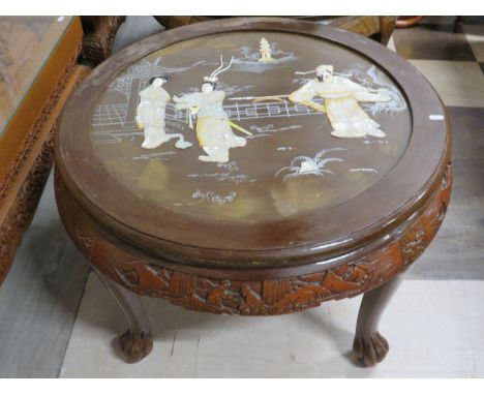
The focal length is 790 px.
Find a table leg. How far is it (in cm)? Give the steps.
Pixel: (370, 322)
Edge pixels: (363, 363), (398, 274)
Size in the image = sqrt((398 - 363)^2 + (363 - 274)^2) = 96 px
True size: about 19.8 cm
Distance from the camera = focal length * true size / size in the image = 790 * 19.8 / 96 = 162.9 cm
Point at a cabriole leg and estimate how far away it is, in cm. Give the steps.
Pixel: (134, 321)
Edge pixels: (95, 269), (144, 357)
Size in the image = sqrt((144 - 95)^2 + (357 - 269)^2) = 101 px
True size: about 21.3 cm
Distance from the camera = focal length * true size / size in the image = 790 * 21.3 / 101 = 166.6 cm
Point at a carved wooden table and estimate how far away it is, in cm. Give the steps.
Pixel: (267, 183)
Edge pixels: (56, 186), (450, 164)
Size in the image = sqrt((450 - 56)^2 + (186 - 164)^2) = 395 px
True size: about 72.2 cm
Distance from the camera = focal length * true size / size in the image = 790 * 72.2 / 395 = 144.4 cm
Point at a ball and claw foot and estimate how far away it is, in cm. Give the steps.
Pixel: (370, 348)
Edge pixels: (353, 351), (388, 346)
Size in the image = sqrt((388 - 353)^2 + (351 - 346)^2) = 35 px
True size: about 7.5 cm
Distance from the camera = focal length * true size / size in the image = 790 * 7.5 / 35 = 169.3 cm
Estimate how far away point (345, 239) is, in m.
1.323
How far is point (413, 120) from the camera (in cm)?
152.2
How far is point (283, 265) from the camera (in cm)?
132.8
